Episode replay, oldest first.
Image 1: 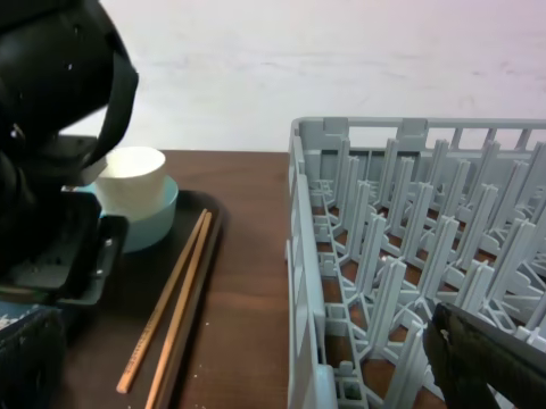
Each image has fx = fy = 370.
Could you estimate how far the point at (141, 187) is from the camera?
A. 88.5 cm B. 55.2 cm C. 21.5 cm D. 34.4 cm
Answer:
D.
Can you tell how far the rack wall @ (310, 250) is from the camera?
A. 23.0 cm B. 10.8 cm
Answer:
A.
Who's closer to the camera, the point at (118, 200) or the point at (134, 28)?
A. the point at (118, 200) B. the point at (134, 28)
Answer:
A.
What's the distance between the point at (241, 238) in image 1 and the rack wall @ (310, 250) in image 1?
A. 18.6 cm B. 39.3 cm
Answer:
A.
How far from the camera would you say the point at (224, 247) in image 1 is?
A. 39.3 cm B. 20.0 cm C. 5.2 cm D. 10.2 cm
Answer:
A.
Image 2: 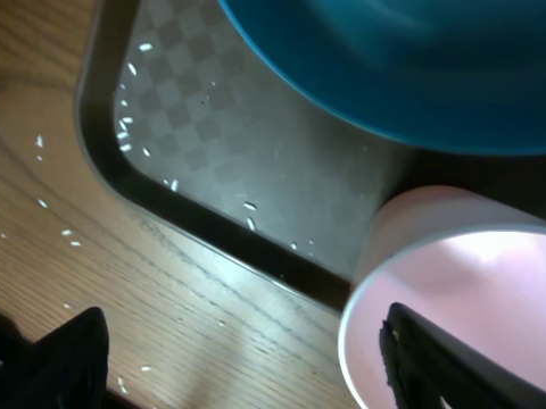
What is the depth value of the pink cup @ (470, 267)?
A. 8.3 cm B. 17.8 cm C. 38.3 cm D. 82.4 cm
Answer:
B.
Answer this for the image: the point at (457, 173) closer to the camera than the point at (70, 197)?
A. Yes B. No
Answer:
A.
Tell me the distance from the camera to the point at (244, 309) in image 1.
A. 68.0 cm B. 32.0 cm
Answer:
B.
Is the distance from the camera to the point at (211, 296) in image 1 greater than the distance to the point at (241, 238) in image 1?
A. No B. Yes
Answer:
A.
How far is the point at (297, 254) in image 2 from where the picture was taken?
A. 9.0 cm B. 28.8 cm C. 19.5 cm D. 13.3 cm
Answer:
C.
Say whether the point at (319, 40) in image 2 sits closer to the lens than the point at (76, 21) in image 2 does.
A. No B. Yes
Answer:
B.
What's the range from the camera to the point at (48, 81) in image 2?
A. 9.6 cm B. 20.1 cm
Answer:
B.
